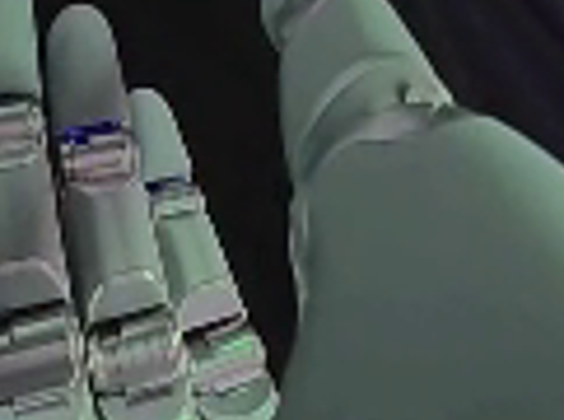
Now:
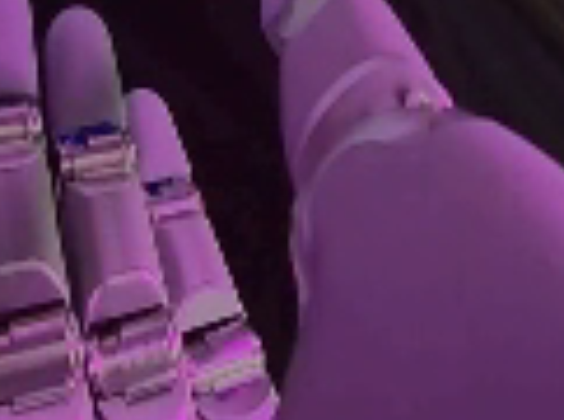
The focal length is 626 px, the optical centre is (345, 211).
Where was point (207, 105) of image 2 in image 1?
[188, 57]
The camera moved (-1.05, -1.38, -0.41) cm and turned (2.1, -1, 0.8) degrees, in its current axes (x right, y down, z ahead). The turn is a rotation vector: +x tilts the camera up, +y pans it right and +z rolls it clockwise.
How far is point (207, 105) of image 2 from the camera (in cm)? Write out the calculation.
Match in image 1: (188, 57)
Lens distortion: too large to triangulate
Depth ≈ 67.0 cm
